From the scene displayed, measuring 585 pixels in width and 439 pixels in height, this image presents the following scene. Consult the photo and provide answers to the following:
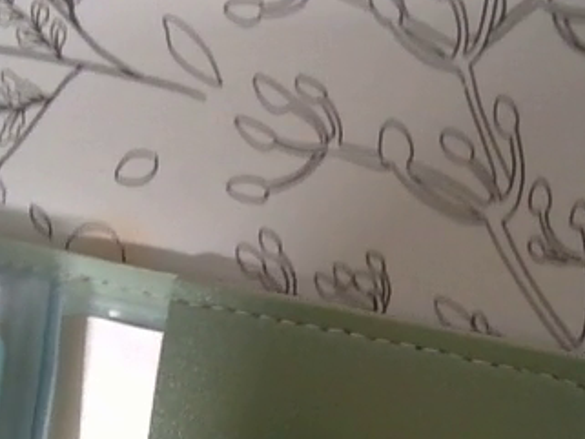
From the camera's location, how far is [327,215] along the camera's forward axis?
92 millimetres

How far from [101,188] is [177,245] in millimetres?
13

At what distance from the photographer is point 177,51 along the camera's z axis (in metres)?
0.095

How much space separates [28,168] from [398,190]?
52 millimetres

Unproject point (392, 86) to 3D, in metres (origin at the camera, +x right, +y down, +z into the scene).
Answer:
(0.013, -0.017, 0.090)

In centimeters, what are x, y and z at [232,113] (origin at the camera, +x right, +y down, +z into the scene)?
(-0.8, -1.4, 9.4)

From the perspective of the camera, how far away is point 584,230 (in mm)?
87

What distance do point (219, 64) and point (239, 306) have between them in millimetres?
32

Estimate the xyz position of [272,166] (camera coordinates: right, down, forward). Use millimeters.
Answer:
(-3, -7, 93)

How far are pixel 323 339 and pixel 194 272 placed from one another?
2.0 cm

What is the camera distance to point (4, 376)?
9.2 cm

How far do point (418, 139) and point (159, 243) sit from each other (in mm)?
37

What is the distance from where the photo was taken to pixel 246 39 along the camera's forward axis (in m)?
0.093

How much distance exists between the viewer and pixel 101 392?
0.097 meters

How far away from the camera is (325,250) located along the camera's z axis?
0.093m

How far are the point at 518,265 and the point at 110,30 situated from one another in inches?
2.43

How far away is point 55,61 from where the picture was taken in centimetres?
9.8

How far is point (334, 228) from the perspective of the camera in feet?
0.303
